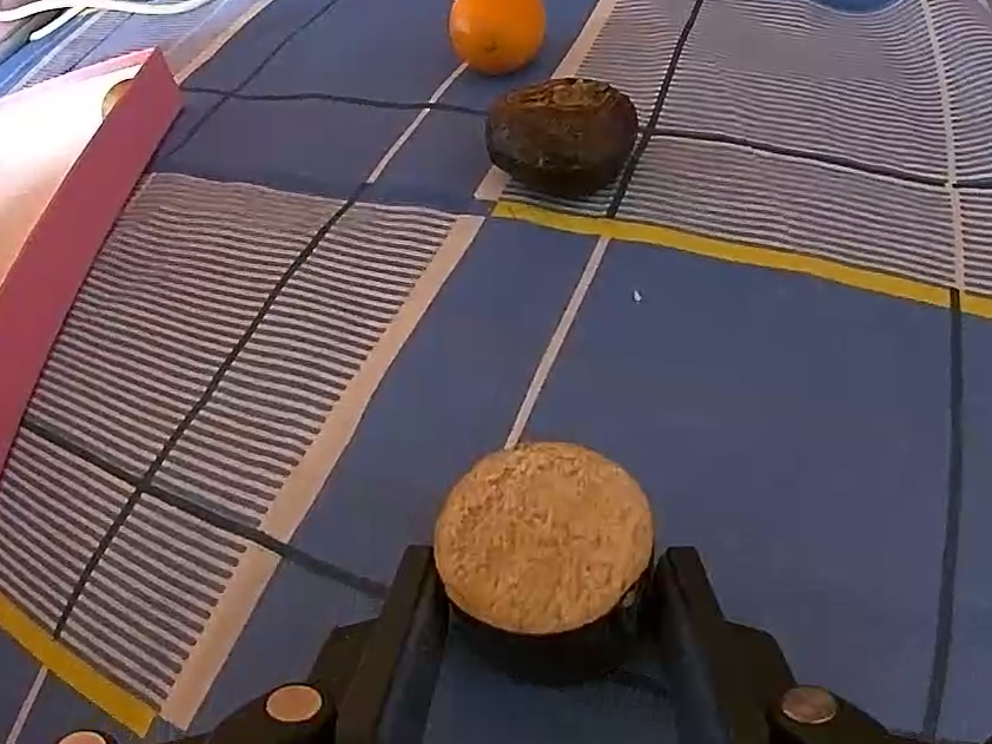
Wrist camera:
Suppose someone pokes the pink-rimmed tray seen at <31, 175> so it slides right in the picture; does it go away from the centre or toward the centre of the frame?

toward the centre

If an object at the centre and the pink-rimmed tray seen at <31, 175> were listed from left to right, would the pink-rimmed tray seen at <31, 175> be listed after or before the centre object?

before

